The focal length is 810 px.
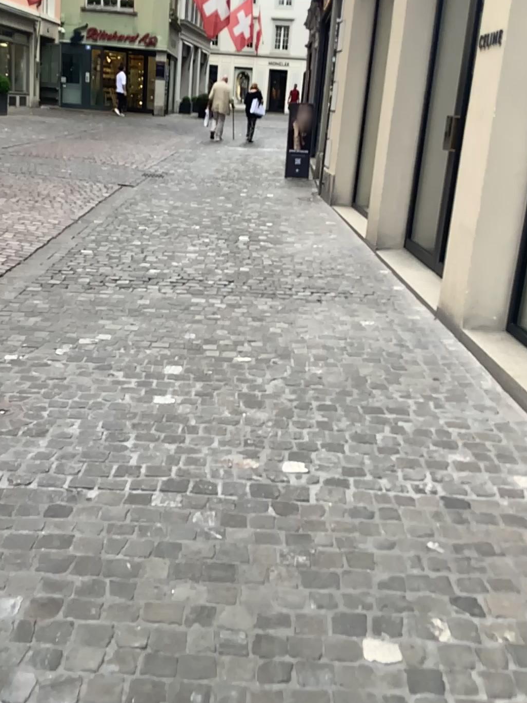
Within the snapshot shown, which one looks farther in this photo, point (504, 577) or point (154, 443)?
point (154, 443)

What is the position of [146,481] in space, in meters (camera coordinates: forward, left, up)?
(2.88, 0.41, -0.46)

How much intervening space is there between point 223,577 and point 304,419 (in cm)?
122

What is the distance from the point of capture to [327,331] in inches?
182

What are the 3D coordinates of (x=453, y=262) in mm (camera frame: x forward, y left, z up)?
(4839, -1133, 531)

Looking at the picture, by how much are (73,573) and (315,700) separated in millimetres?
797

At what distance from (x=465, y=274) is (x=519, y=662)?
9.72 ft

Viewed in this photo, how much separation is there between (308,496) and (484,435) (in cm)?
101

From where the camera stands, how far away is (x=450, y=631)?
220cm

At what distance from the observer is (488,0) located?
4.40m

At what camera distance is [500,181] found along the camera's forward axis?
4.52 metres

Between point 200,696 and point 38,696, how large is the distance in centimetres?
36

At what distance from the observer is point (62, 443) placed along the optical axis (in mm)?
3130

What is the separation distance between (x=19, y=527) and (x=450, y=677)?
1.34 m

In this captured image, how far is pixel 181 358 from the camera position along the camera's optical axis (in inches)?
160

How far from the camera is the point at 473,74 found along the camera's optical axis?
182 inches

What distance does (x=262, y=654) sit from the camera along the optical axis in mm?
2057

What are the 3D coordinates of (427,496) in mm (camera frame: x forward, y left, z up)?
(2918, -577, -511)

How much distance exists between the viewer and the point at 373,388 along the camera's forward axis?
3.88m
